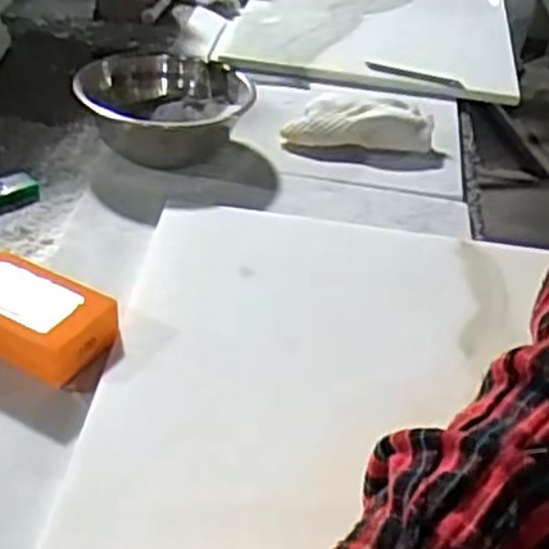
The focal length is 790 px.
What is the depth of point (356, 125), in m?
0.692
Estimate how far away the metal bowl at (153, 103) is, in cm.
68.8
